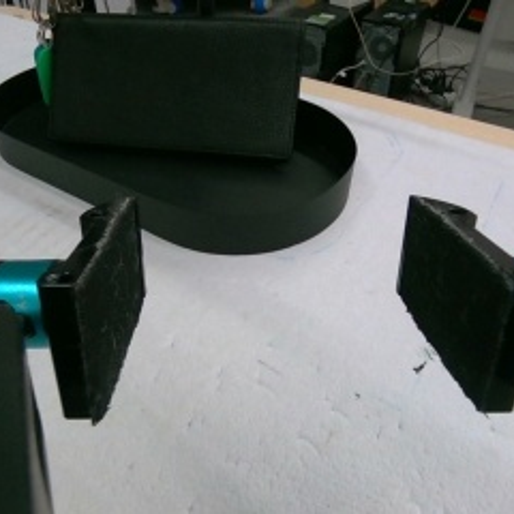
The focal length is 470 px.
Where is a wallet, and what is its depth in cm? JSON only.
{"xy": [176, 82], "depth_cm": 33.0}
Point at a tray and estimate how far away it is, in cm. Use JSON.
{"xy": [230, 193], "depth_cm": 31.3}
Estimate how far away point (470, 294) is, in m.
0.083
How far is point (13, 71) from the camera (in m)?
0.474
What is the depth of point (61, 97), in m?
0.347
